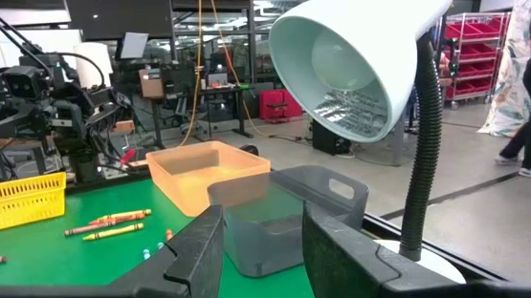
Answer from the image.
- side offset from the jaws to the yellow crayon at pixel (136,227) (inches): 7 to the left
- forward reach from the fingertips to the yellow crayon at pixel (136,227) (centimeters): 34
